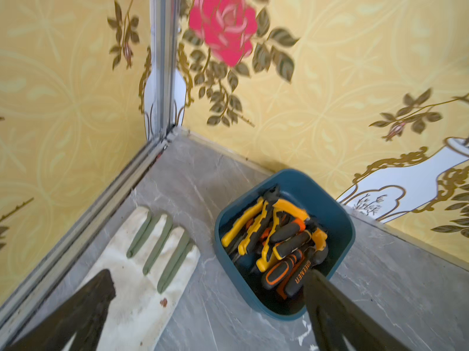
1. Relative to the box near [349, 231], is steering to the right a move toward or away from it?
toward
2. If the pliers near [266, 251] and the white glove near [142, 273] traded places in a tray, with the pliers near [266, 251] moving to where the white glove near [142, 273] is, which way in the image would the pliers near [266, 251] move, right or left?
left
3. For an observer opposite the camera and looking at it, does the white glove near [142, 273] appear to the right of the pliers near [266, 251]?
yes
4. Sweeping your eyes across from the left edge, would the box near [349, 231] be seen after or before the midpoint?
after
